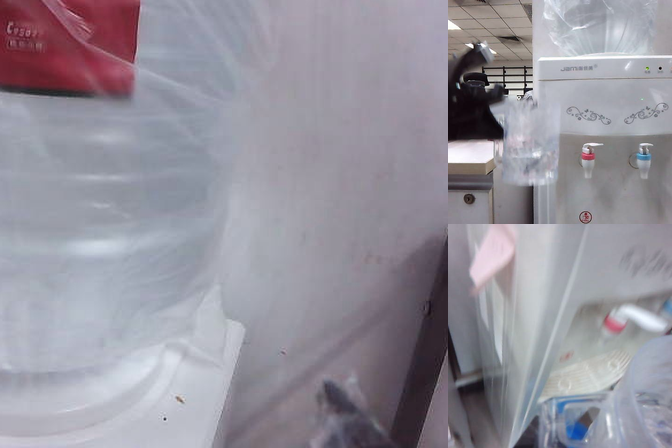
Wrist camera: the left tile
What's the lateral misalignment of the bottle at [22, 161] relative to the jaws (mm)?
59 mm left
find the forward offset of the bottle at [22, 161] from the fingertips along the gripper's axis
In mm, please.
142 mm
